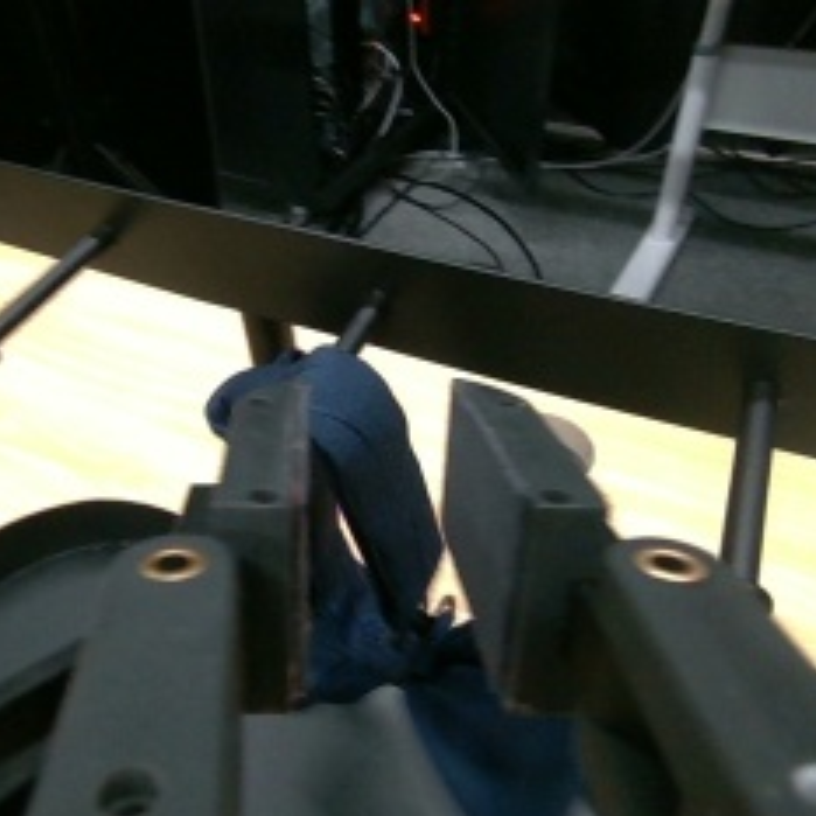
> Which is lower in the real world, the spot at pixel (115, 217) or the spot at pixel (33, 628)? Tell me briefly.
The one that's lower is the spot at pixel (33, 628).
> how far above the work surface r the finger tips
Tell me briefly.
To bring its tips level with the work surface, the hand must descend 7.2 inches.
